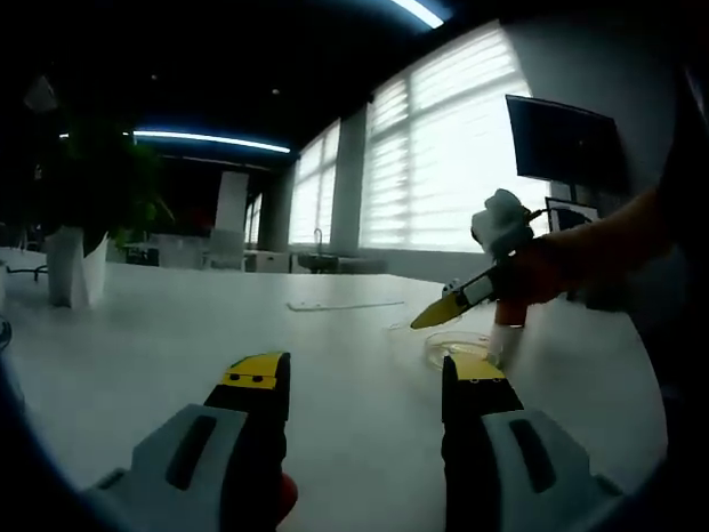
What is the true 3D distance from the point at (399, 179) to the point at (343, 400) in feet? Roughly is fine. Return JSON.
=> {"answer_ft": 7}
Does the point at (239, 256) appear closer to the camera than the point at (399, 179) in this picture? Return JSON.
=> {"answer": false}
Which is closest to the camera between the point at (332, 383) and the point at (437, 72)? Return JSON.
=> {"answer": "point at (332, 383)"}
